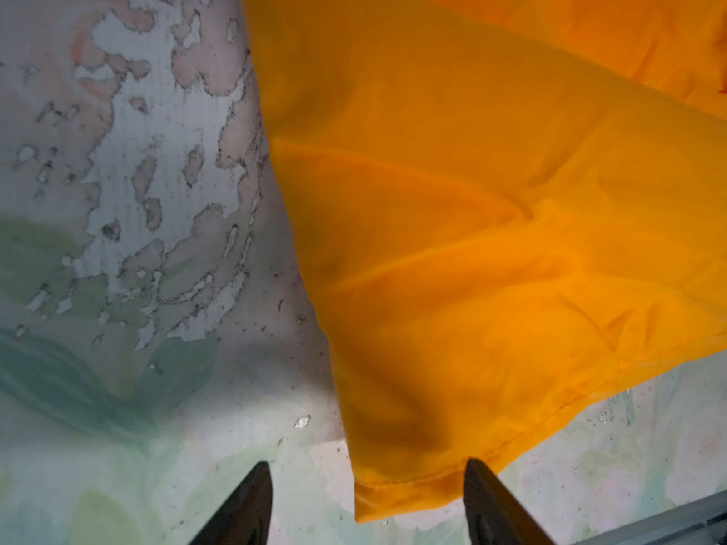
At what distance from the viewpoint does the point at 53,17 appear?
100 mm

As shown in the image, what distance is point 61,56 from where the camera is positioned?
0.101 m

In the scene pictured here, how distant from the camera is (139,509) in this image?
0.393 feet

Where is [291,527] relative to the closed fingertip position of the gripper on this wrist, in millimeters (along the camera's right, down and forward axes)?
(-35, 57, 49)

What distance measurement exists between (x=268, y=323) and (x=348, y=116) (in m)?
0.080

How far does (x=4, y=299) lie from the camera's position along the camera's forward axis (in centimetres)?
10.2

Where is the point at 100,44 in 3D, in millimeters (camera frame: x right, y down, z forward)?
(-83, -67, 103)

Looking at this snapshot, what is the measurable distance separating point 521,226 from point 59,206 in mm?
153

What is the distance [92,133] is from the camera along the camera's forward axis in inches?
4.13

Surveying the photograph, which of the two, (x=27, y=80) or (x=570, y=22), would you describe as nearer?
(x=27, y=80)

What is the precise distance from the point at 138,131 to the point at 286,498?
152 millimetres

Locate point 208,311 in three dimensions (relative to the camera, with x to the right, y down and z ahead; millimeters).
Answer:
(-61, 15, 120)

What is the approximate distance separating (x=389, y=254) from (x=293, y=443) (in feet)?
0.305

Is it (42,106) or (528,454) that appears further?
(528,454)

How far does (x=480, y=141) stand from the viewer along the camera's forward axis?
0.342 ft

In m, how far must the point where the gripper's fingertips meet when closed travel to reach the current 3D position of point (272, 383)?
0.058

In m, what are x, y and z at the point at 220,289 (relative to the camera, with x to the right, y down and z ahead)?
(-0.056, 0.007, 0.121)

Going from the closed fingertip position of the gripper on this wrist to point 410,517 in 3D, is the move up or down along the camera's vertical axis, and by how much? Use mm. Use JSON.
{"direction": "down", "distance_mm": 68}

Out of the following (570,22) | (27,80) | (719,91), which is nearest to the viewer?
(27,80)

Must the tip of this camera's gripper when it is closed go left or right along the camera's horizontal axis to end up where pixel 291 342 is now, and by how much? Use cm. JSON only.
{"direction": "left", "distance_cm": 3.2}

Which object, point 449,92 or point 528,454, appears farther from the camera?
point 528,454

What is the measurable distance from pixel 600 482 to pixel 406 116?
0.266 meters

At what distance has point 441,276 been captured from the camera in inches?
4.13

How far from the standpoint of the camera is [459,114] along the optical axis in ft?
0.346

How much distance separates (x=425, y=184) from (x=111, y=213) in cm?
10.8

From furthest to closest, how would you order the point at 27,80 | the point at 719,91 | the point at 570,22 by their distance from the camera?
the point at 719,91 > the point at 570,22 > the point at 27,80

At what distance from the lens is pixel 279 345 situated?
129 millimetres
